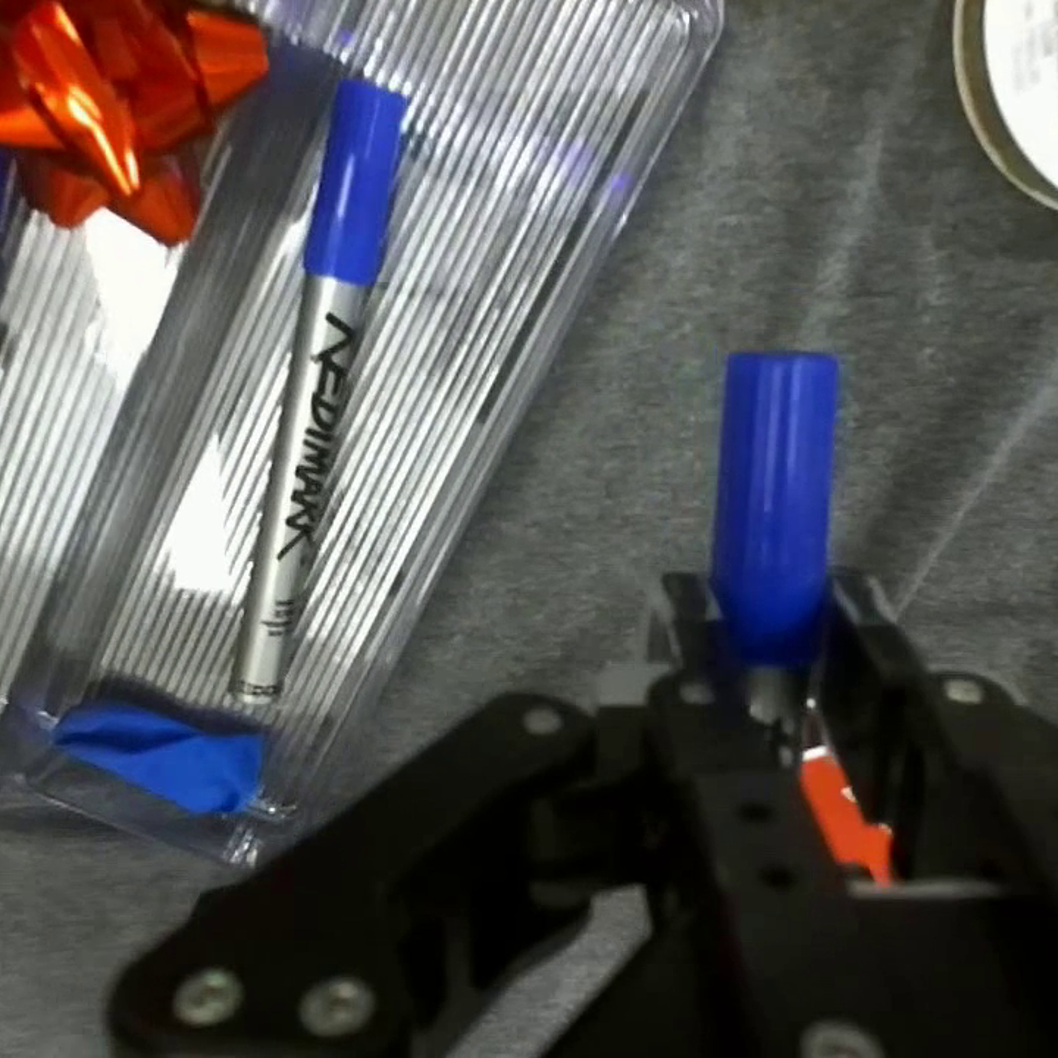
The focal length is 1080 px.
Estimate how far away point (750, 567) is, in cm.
15.9
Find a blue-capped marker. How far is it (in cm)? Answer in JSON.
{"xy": [371, 108], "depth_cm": 24.6}
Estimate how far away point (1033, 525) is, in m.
0.303
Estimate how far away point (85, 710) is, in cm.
30.1
